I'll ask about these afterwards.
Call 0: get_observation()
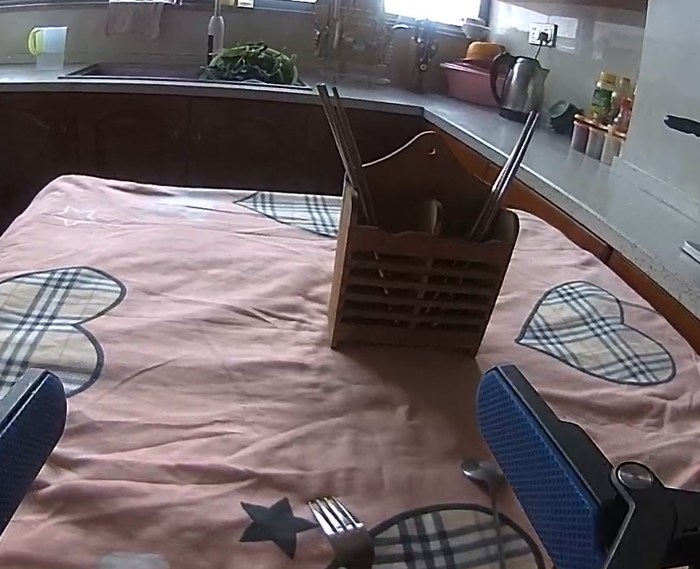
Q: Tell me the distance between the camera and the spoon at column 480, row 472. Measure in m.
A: 0.332
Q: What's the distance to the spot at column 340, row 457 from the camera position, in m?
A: 0.332
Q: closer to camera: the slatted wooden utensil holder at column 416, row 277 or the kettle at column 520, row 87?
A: slatted wooden utensil holder
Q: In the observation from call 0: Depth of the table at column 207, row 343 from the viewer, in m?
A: 0.413
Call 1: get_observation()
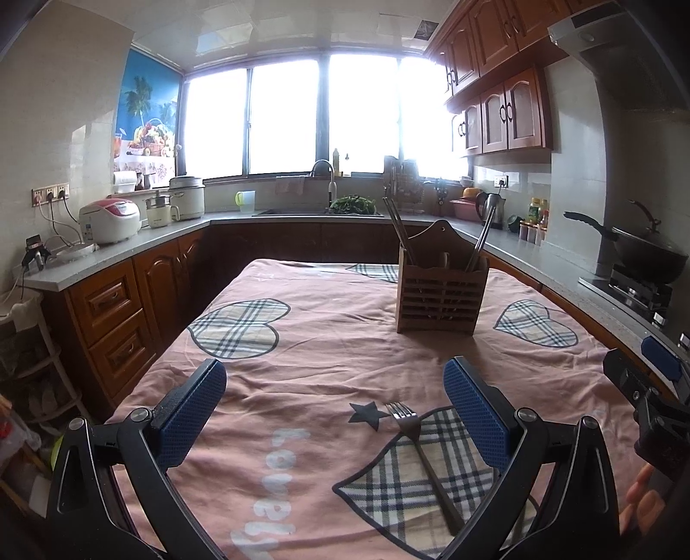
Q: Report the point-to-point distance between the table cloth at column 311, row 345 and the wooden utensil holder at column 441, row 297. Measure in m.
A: 0.218
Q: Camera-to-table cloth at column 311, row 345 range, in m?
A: 0.387
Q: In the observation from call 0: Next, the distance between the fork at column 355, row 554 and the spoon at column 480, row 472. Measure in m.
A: 0.115
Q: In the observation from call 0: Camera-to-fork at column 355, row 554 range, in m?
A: 0.261
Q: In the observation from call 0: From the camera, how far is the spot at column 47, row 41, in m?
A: 1.395
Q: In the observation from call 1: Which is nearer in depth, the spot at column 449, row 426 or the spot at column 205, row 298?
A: spot at column 449, row 426
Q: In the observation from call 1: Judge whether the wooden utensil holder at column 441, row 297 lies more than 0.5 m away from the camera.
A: No.
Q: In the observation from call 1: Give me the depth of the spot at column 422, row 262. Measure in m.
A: 0.444
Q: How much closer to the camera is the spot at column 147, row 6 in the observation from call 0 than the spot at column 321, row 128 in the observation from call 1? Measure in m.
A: 0.366
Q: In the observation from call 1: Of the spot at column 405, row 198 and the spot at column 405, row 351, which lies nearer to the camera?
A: spot at column 405, row 351
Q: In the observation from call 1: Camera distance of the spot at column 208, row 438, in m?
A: 0.217
